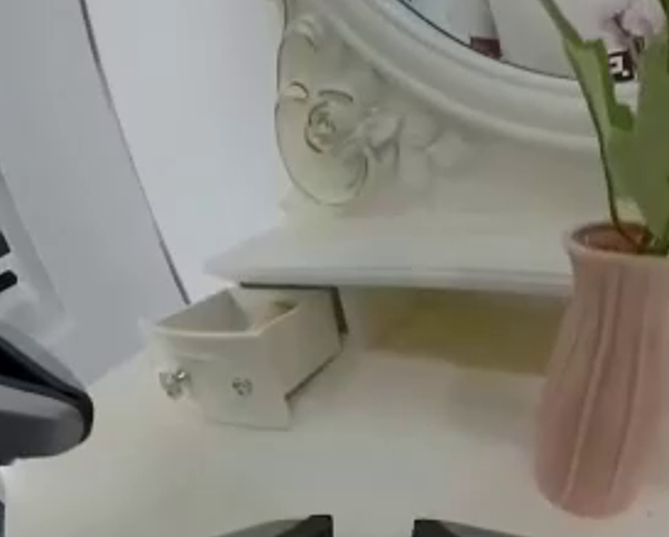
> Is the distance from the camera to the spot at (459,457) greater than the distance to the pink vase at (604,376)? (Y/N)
Y
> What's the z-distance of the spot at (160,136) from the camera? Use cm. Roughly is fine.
67
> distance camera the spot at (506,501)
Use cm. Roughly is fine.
15
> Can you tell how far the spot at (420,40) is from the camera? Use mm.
268
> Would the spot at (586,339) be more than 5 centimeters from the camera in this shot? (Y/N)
Y
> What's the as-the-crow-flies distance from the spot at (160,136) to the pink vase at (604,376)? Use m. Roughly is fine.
0.75
